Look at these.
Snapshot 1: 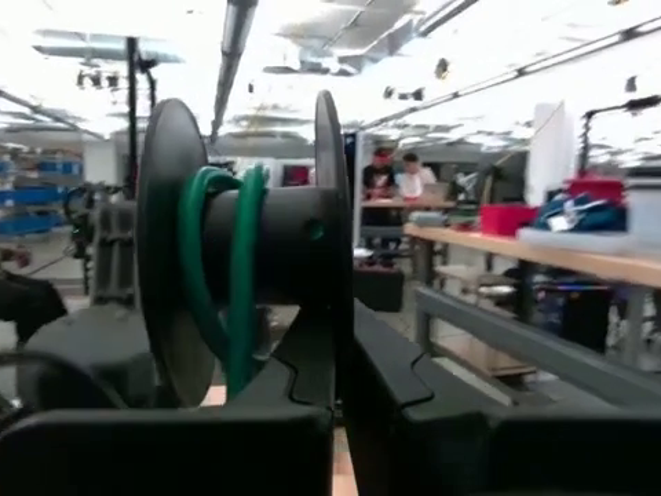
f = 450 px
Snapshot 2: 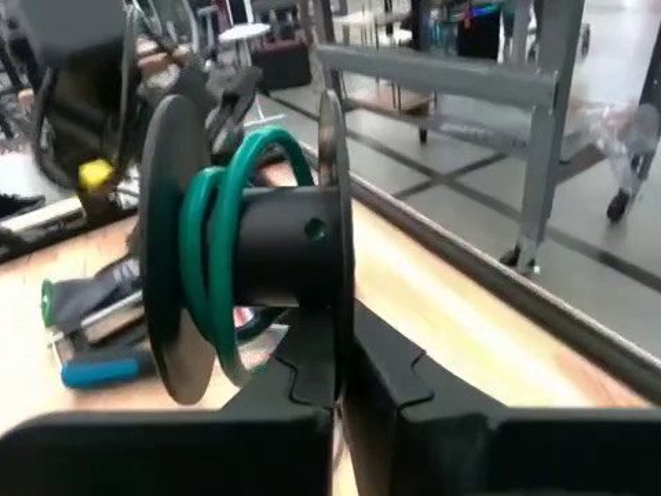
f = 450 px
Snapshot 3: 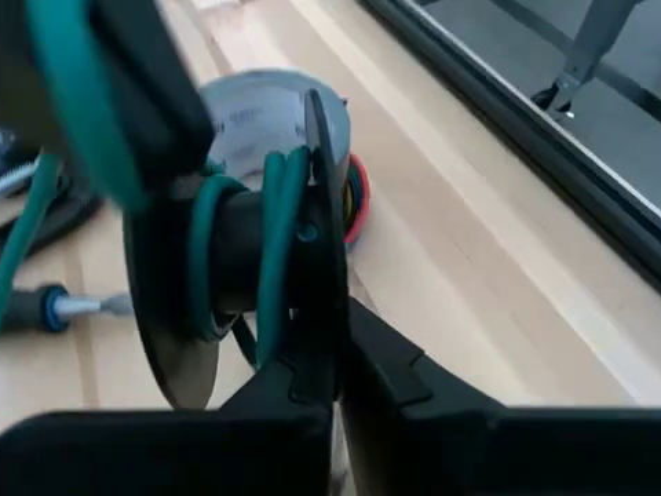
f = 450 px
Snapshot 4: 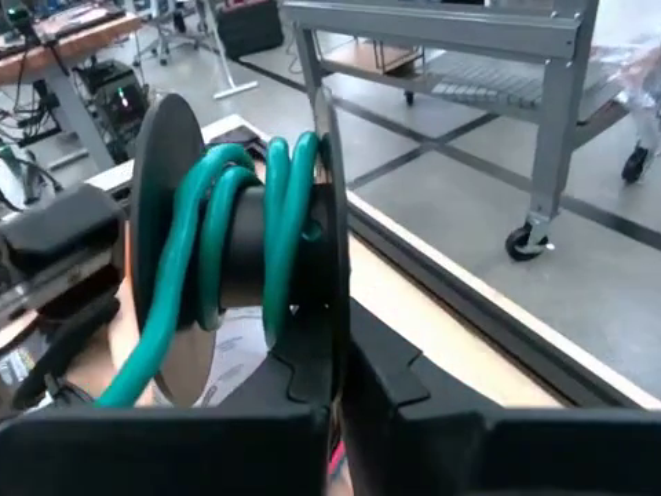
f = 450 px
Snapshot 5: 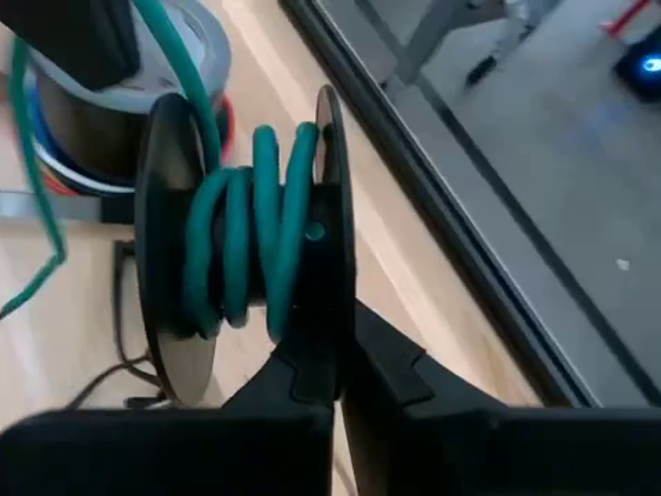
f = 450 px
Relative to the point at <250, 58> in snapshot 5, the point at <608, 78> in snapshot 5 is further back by 1.894 m.
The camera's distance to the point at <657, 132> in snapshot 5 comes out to 2.166 m.
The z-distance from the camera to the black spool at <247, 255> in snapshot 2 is 0.100 m.
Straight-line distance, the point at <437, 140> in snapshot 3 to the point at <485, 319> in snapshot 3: 0.141 m.
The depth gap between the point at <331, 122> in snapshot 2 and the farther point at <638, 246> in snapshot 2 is 1.633 m.
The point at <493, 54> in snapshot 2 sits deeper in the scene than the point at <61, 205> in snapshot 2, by 2.533 m.
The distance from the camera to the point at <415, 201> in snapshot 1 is 5.054 m.
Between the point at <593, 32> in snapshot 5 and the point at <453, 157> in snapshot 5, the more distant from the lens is the point at <593, 32> in snapshot 5.
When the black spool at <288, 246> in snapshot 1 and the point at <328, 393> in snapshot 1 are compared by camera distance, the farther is the black spool at <288, 246> in snapshot 1.
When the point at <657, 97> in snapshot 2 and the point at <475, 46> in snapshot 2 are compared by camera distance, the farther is the point at <475, 46> in snapshot 2.
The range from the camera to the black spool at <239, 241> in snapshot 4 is 0.099 m.
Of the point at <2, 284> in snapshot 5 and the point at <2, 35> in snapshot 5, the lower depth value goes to the point at <2, 284> in snapshot 5.
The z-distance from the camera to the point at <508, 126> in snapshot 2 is 1.587 m.
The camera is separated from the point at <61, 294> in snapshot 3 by 0.257 m.
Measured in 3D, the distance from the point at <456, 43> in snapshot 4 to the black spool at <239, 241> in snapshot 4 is 1.364 m.
